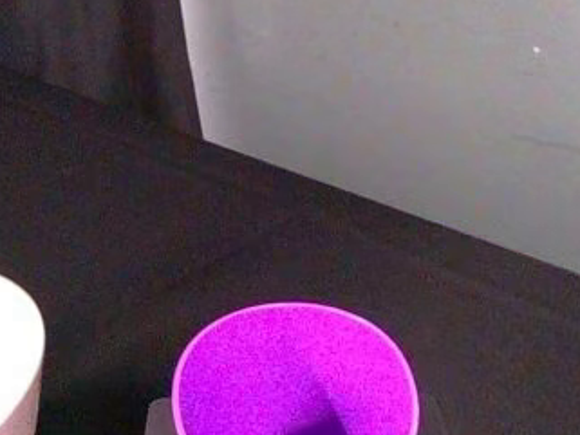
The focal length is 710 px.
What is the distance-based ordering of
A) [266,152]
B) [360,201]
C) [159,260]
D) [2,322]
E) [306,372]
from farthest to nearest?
[266,152] > [360,201] > [159,260] > [2,322] > [306,372]

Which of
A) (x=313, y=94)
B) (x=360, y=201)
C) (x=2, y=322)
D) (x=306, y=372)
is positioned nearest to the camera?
(x=306, y=372)

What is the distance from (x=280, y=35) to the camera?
87.5 cm

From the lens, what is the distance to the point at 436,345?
0.35 meters

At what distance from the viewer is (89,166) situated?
0.54 m

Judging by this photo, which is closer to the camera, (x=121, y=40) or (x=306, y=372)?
(x=306, y=372)

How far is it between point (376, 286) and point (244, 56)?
0.60 meters

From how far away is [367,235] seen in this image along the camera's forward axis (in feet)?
1.44

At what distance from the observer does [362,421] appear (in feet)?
0.56

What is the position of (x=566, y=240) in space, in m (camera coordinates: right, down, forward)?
(0.274, 0.022, 0.729)

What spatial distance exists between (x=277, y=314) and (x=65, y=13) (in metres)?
0.84

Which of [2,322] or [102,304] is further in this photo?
[102,304]

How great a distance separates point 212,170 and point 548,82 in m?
0.35

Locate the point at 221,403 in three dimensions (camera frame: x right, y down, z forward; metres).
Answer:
(-0.016, 0.043, 0.168)

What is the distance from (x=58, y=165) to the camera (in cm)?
54.5

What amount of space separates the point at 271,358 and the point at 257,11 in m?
0.78

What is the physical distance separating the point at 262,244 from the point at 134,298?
0.283ft

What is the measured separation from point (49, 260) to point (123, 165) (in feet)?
0.44

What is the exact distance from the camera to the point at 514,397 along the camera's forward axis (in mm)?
323

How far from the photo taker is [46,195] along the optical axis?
0.50 meters

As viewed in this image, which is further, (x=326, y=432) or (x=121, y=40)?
(x=121, y=40)

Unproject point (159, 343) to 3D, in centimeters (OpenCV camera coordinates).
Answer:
(-6.5, 6.3, 35.6)

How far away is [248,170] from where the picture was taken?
524 millimetres
